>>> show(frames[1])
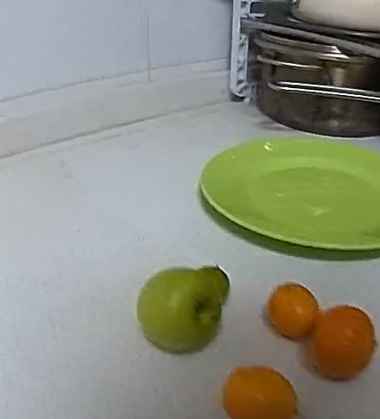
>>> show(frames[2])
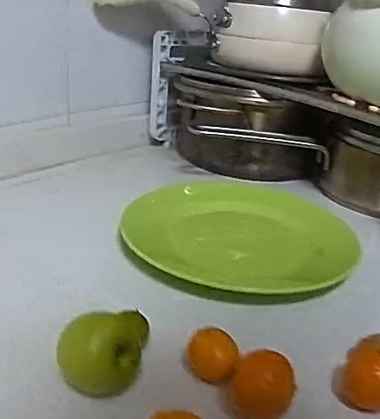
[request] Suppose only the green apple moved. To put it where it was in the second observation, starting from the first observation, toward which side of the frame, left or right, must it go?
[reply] left
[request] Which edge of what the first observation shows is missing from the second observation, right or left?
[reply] left
